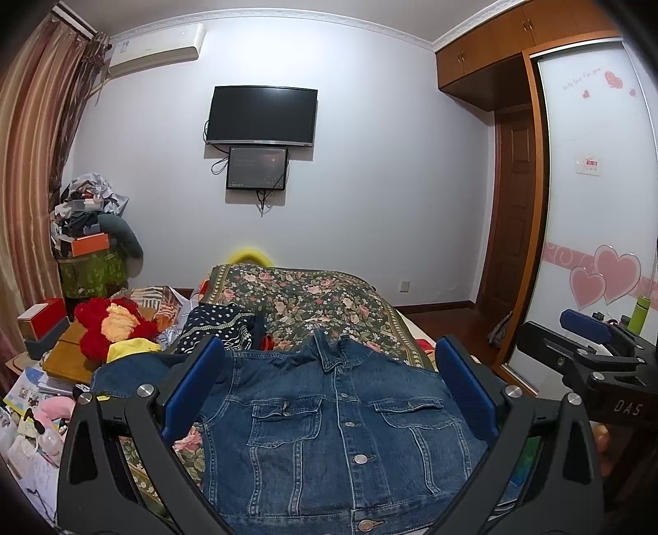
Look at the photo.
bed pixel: (x=329, y=296)
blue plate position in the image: not in this picture
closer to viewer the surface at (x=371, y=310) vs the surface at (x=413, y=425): the surface at (x=413, y=425)
